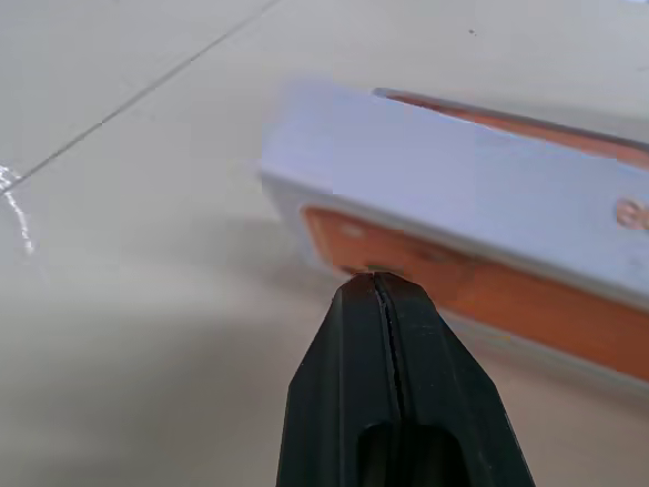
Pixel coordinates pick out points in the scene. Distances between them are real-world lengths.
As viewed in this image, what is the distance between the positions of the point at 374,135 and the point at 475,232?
0.102 ft

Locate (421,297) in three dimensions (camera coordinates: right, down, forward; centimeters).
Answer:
(1.7, 0.9, 7.5)

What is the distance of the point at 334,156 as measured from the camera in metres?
0.092

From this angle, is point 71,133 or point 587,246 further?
point 71,133

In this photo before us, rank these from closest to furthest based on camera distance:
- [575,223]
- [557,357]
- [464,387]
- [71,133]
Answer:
[464,387], [575,223], [557,357], [71,133]

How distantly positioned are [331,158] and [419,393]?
0.052 m

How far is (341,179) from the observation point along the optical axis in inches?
3.50

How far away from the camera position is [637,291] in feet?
0.252

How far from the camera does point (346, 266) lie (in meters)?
0.109

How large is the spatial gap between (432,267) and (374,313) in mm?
29

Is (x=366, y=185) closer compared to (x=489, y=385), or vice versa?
(x=489, y=385)

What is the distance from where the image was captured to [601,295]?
0.081m

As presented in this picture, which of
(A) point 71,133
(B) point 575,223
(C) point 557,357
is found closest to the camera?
(B) point 575,223

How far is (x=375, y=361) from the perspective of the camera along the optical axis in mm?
64

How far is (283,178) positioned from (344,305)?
0.031 m

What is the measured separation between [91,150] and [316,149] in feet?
0.411

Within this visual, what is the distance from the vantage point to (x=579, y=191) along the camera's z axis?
0.087m

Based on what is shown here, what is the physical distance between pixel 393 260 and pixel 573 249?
0.036 meters

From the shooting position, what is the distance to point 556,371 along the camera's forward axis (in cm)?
11.4

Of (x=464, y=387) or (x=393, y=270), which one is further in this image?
(x=393, y=270)

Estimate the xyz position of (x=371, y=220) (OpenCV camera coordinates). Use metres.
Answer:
(0.010, -0.005, 0.090)

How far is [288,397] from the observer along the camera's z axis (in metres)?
0.068

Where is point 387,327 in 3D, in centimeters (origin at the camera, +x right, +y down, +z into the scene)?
(1.0, 1.3, 6.9)
